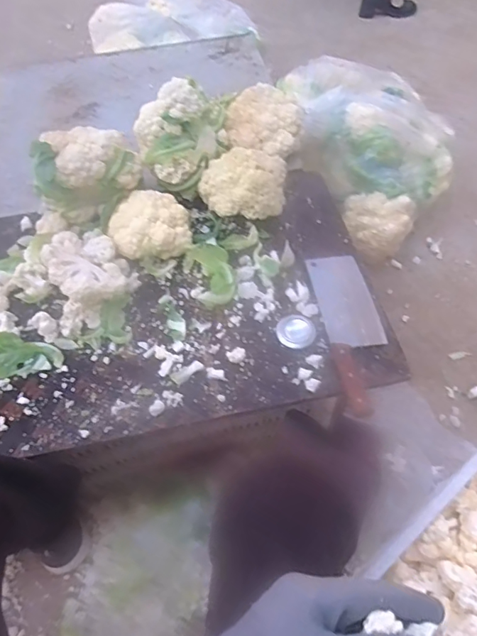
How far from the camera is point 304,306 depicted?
0.81m

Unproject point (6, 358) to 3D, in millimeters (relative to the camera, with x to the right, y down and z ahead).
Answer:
(-372, 64, 770)

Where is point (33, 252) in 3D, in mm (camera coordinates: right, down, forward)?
(-358, -114, 838)

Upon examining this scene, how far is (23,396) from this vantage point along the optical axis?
73.8 cm

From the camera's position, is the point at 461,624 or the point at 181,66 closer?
the point at 461,624

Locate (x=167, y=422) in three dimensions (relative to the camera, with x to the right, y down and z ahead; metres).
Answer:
(-0.105, 0.155, 0.712)

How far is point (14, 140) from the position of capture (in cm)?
103.5

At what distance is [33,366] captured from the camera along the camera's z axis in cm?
75.9

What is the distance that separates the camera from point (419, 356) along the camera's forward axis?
108.4 cm

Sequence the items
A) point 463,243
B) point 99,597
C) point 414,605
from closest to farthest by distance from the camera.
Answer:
point 414,605 < point 99,597 < point 463,243

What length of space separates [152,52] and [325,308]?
0.99 meters

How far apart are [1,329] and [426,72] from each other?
6.350 ft

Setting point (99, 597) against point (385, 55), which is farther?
point (385, 55)

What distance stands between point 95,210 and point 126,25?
0.93m

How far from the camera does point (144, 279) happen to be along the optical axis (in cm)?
85.8

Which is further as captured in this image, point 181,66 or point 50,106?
point 181,66

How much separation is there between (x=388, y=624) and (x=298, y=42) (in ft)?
7.28

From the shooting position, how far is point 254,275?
851mm

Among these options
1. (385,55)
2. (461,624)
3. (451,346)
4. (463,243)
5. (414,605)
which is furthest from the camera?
(385,55)

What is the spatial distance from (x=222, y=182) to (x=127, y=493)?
0.59m

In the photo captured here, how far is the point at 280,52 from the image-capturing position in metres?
1.94

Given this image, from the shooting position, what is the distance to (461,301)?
3.884 ft

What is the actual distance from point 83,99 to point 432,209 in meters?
0.97
